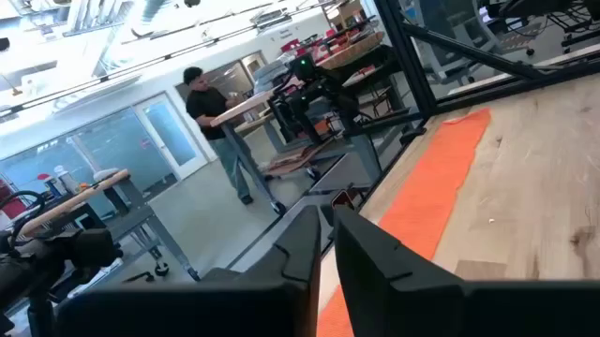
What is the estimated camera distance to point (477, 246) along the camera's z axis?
30.0 cm

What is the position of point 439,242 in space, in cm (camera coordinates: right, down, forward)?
(15.4, 8.3, 33.0)

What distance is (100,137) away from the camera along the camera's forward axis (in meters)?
4.276

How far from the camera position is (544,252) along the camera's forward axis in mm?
260

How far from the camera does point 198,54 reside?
184.35 inches

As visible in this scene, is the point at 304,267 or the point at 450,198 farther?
the point at 450,198

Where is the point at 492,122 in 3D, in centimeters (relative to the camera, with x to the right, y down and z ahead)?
(34.1, -7.8, 52.9)

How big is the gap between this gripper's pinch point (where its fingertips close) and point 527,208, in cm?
31.0

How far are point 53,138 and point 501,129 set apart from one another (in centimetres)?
507.8

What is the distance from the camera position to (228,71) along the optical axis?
15.825 feet

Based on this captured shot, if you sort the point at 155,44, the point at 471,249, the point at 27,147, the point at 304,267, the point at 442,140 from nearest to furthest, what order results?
1. the point at 304,267
2. the point at 471,249
3. the point at 442,140
4. the point at 27,147
5. the point at 155,44

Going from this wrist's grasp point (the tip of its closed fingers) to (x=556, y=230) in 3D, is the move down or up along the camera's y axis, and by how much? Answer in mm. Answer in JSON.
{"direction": "down", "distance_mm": 40}

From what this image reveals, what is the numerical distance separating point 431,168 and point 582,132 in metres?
0.188

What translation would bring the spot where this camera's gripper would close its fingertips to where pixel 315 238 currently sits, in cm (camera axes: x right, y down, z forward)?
(-0.6, -0.1, -3.3)

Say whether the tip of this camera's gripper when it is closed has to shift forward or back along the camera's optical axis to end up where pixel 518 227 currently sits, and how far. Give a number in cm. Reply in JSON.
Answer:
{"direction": "forward", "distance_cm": 18.8}

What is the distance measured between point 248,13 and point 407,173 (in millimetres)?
5050

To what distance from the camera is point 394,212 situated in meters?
0.432

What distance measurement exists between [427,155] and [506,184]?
0.185 metres

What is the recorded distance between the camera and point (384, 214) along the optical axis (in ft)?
1.453

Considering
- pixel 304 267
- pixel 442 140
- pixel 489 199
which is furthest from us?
pixel 442 140

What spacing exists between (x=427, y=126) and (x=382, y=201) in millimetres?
292

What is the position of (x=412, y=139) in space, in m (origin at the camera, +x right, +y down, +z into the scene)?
(0.254, -0.061, 0.670)

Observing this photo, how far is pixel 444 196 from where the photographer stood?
1.334 ft

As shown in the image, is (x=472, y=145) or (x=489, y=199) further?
(x=472, y=145)

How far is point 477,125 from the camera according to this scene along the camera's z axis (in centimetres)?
54.8

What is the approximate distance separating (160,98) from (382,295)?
5.128m
